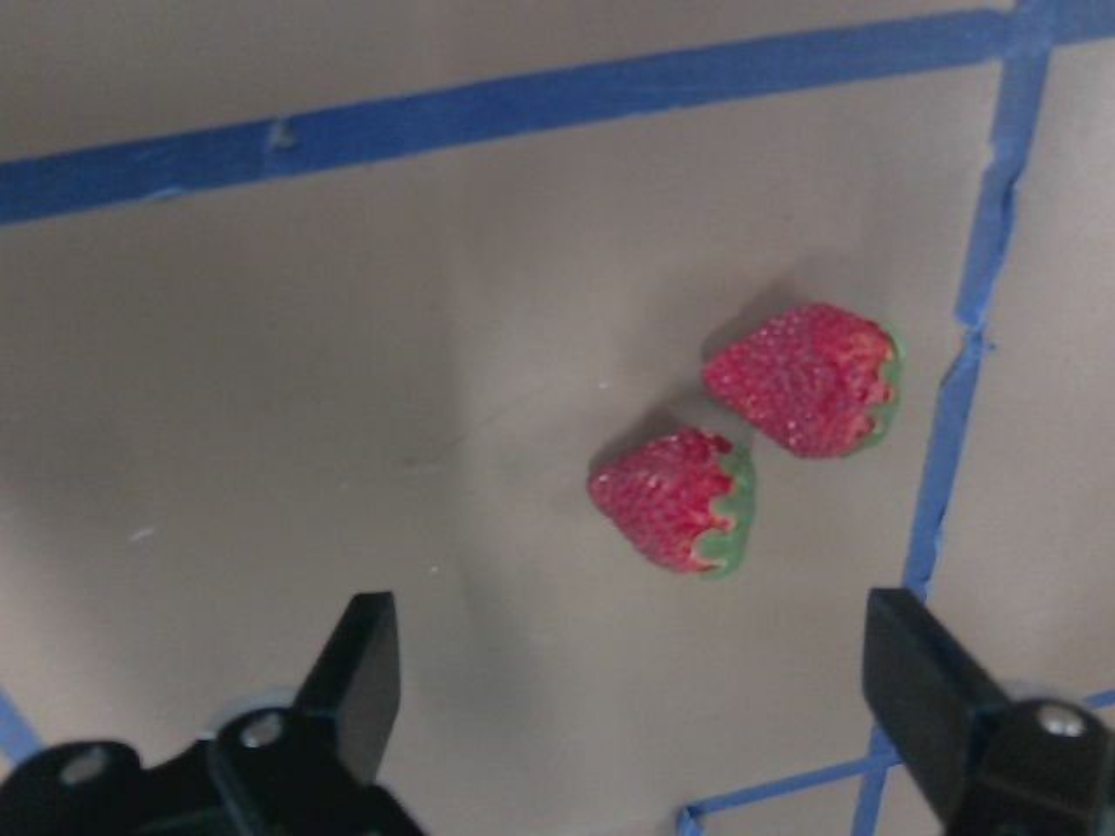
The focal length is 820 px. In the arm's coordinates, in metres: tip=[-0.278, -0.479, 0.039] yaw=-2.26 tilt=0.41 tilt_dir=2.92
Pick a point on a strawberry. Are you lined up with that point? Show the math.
Strawberry: pixel (680, 495)
Spot straight below the gripper: (601, 526)
Error right in the picture ≈ 0.014 m
Error up in the picture ≈ 0.016 m
Picture right, in the arm's axes = (cos(yaw), sin(yaw)) = (cos(-2.26), sin(-2.26)) = (-0.636, -0.772)
Picture up, in the arm's axes = (-sin(yaw), cos(yaw)) = (0.772, -0.636)
Move = error right × picture right + error up × picture up = 0.014 × (-0.636, -0.772) + 0.016 × (0.772, -0.636) = (0.003, -0.021) m
New position = tip + move = (-0.278, -0.479) + (0.003, -0.021) = (-0.275, -0.500) m
Distance to move = √(0.003² + (-0.021)²) = 0.021 m
Lined up (within 0.02 m)? 0.021 ≥ 0.02, so no
